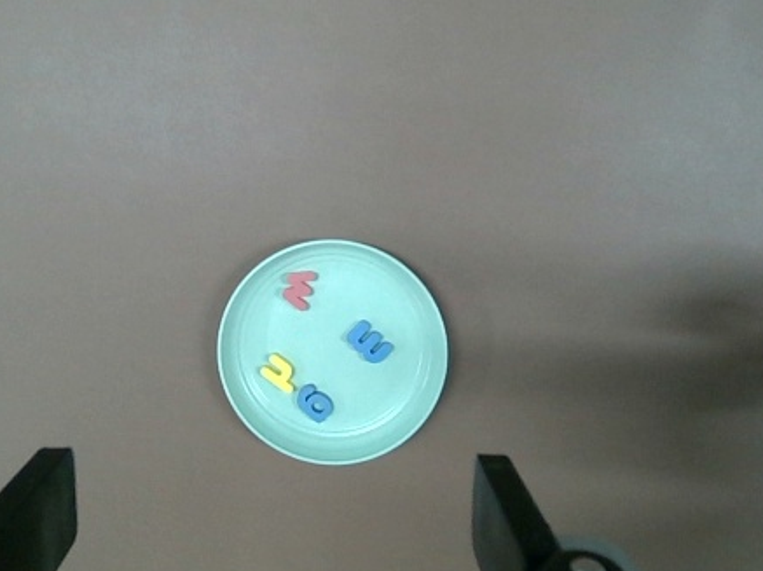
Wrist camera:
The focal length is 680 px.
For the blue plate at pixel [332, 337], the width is 197mm.
